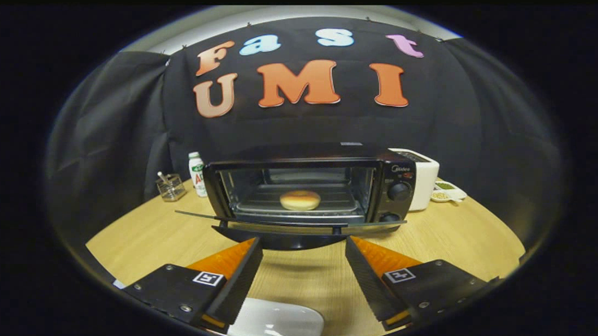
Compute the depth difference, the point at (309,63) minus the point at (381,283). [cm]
Approx. 65.5 cm
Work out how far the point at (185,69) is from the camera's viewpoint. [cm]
Approx. 80.5 cm
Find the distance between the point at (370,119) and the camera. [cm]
Approx. 77.4 cm
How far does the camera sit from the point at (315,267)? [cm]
Approx. 25.5 cm
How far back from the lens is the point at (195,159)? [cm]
Approx. 57.7 cm
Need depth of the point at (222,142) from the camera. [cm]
Approx. 95.3 cm
